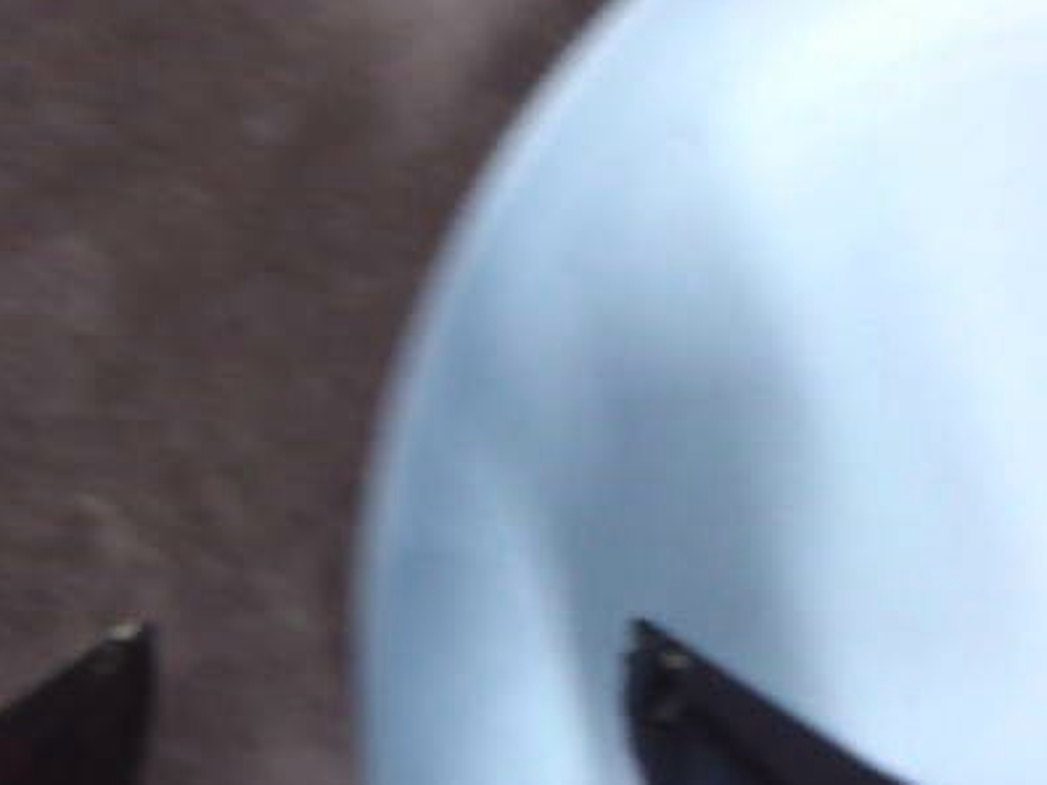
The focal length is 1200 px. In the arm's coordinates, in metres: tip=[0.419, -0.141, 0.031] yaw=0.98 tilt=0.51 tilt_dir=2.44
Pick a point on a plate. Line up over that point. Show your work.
Plate: pixel (807, 360)
Going straight down, the gripper lands at: (390, 665)
Error right in the image ≈ 0.054 m
Error up in the image ≈ 0.036 m
Image right, in the arm's axes = (cos(yaw), sin(yaw)) = (cos(0.98), sin(0.98)) = (0.557, 0.830)
Image up, in the arm's axes = (-sin(yaw), cos(yaw)) = (-0.830, 0.557)
Move = error right × image right + error up × image up = 0.054 × (0.557, 0.830) + 0.036 × (-0.830, 0.557) = (0.000, 0.065) m
Goal = tip + move = (0.419, -0.141) + (0.000, 0.065) = (0.419, -0.076) m
Distance to move = √(0.000² + 0.065²) = 0.065 m
Lined up to begin with (within 0.02 m)? 0.065 ≥ 0.02, so no
